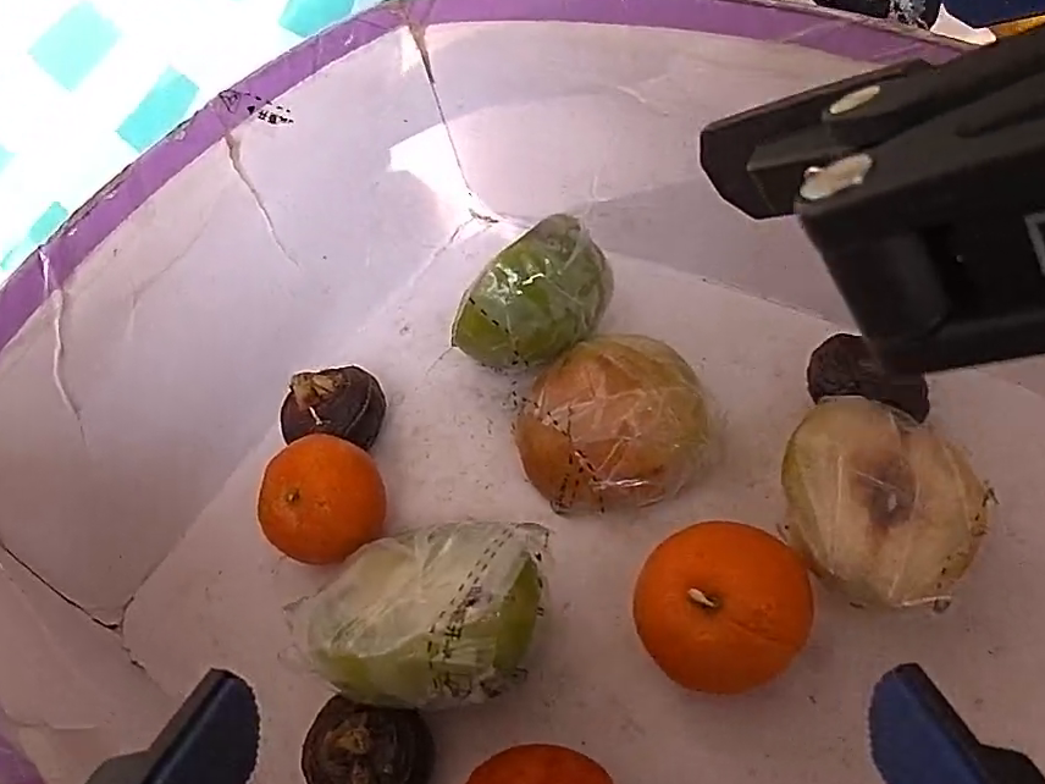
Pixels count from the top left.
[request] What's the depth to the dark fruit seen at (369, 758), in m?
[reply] 0.17 metres
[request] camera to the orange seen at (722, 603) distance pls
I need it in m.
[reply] 0.17 metres
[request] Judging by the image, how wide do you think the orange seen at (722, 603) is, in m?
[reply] 0.04 metres
